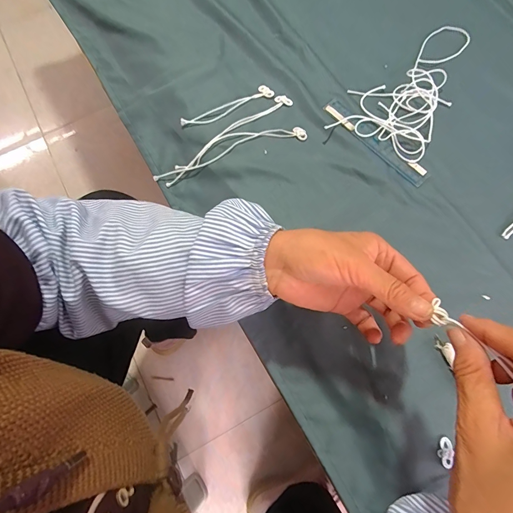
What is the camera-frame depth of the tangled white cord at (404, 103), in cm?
41.7
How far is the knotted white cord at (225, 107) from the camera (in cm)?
40.3
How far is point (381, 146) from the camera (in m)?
0.40
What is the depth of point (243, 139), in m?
0.39
